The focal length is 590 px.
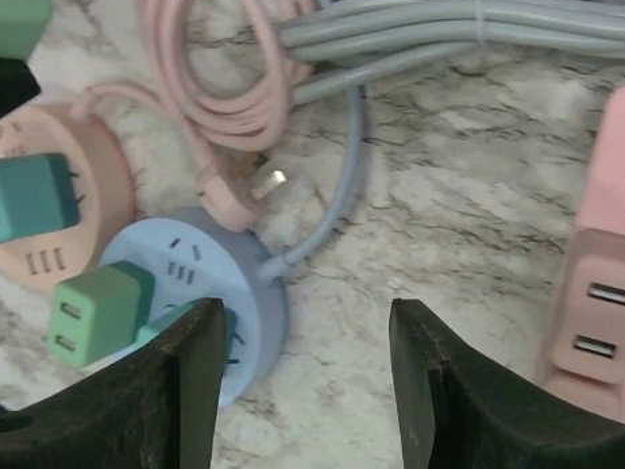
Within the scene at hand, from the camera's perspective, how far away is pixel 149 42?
296mm

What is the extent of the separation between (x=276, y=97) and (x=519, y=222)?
0.118 metres

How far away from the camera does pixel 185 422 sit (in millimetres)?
105

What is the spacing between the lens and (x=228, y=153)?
0.999ft

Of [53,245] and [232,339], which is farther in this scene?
[53,245]

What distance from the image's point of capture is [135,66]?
1.071ft

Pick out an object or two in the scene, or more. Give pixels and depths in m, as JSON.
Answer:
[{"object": "pink hub", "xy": [77, 145], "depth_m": 0.318}, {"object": "green plug", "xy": [97, 311], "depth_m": 0.276}, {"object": "blue round hub", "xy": [224, 280], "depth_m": 0.293}]

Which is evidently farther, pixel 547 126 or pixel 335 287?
pixel 335 287

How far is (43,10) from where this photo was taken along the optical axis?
0.192m

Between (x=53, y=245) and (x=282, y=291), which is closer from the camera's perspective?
(x=282, y=291)

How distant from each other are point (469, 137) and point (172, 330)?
0.600ft

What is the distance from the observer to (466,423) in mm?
76

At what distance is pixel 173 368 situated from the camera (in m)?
0.098

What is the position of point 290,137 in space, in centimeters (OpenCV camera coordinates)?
(-1.1, -4.9, 29.4)

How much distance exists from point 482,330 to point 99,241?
209mm

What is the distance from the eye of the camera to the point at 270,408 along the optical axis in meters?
0.333

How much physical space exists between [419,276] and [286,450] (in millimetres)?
133

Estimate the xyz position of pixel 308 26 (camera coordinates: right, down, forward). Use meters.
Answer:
(-0.001, -0.079, 0.223)
